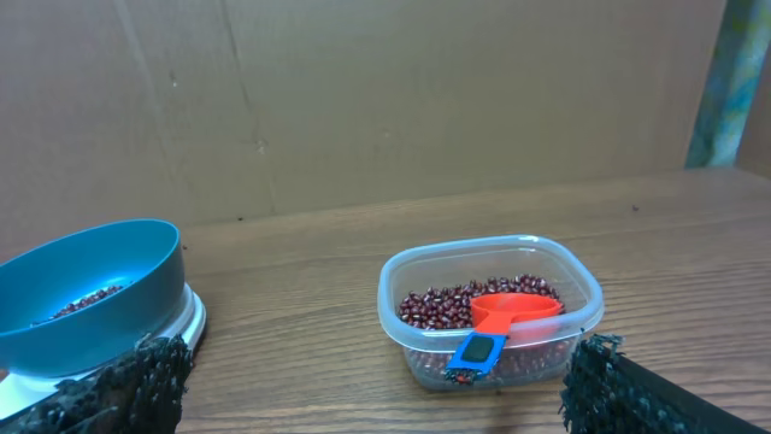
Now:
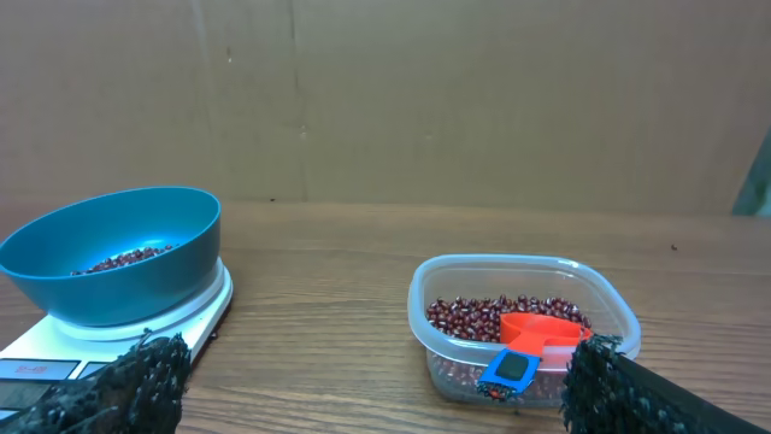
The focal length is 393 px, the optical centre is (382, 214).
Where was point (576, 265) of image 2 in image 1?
[537, 240]
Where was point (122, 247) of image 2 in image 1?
[82, 291]
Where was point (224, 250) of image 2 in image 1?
[192, 277]
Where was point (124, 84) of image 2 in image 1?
[68, 123]
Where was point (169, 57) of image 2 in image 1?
[111, 89]
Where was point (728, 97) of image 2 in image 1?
[663, 57]
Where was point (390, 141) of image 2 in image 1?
[349, 144]
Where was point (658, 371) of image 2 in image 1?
[629, 330]
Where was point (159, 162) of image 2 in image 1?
[118, 197]
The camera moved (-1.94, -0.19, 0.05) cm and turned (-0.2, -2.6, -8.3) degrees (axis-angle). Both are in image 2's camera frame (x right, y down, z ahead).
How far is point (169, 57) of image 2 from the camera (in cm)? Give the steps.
Same point in image 1: (111, 89)
Lens distortion: small
Without the rotation = (111, 89) rotated by (0.2, 2.6, 8.3) degrees = (156, 56)
Disparity in x = 156 - 169 = -13 px
Pixels from centre = 156 - 382 = -226 px
Depth = (focal length * move right - pixels from centre * move ahead) / disparity = (393 * (-1.94) - (-226) * 0.05) / (-13) = (-762.42 - (-11.3)) / (-13) = -751.12 / (-13) = 57.8 cm
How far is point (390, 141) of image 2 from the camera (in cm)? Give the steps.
Same point in image 1: (349, 144)
Lens distortion: small
Without the rotation = (349, 144) rotated by (0.2, 2.6, 8.3) degrees = (377, 140)
Disparity in x = 377 - 390 = -13 px
Pixels from centre = 377 - 382 = -5 px
Depth = (focal length * move right - pixels from centre * move ahead) / disparity = (393 * (-1.94) - (-5) * 0.05) / (-13) = (-762.42 - (-0.25)) / (-13) = -762.17 / (-13) = 58.6 cm
